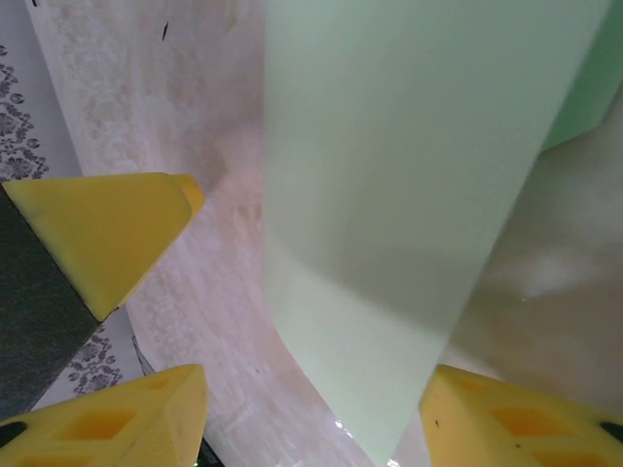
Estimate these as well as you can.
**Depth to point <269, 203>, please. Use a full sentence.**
Point <269, 203> sits 151 mm from the camera.

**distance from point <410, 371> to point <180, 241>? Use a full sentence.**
The estimated distance from point <180, 241> to point <410, 371> is 185 mm.

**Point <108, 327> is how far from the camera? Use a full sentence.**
As far as I can tell, point <108, 327> is 578 mm from the camera.

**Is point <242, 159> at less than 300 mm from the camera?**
Yes.

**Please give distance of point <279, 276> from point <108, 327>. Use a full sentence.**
The Euclidean distance from point <279, 276> to point <108, 327> measures 525 mm.

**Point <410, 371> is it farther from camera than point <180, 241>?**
No.

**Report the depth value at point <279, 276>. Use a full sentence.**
Point <279, 276> is at a depth of 162 mm.

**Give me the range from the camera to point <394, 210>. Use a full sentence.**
The camera sees point <394, 210> at a depth of 102 mm.

